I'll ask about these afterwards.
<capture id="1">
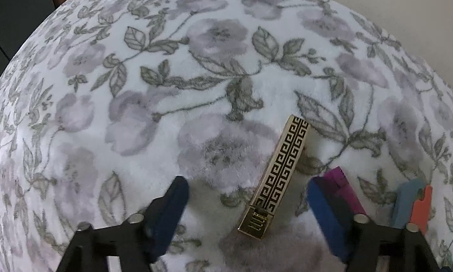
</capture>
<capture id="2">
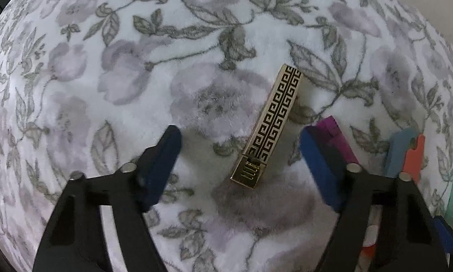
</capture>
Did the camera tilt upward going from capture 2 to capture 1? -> Yes.
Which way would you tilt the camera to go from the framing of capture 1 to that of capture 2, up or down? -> Down.
